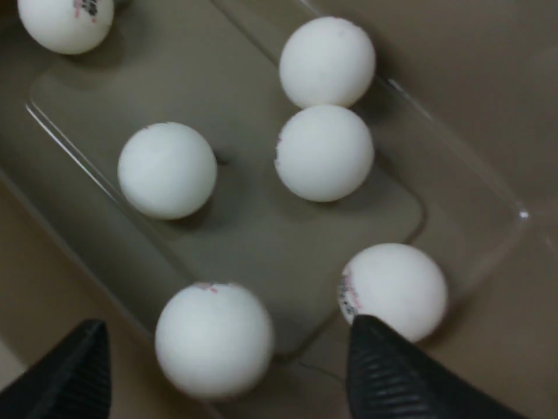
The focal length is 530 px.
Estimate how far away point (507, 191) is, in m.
0.241
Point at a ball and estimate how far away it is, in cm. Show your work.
Pixel: (214, 338)
Edges: (155, 342), (274, 342)
Apparent size = 274 − 155 = 119 px
Physical size ≈ 4.2 cm
Distance = focal length × physical size ÷ apparent size = 530 × 4.2 ÷ 119 = 18.7 cm
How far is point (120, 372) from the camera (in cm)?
17.8
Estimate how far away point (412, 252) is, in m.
0.202
